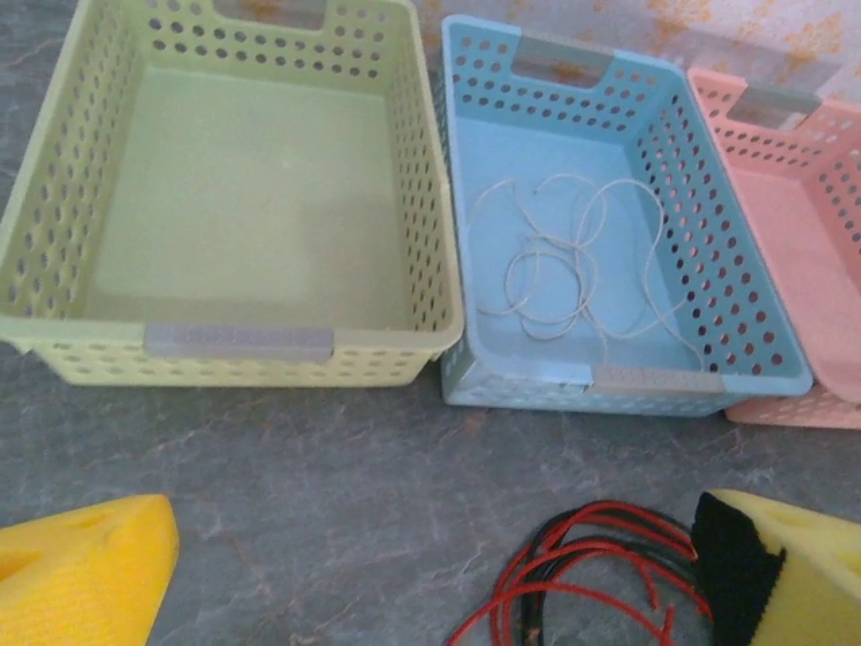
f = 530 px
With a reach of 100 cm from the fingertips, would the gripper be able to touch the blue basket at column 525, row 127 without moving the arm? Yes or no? Yes.
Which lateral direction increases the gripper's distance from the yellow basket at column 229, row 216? Right.
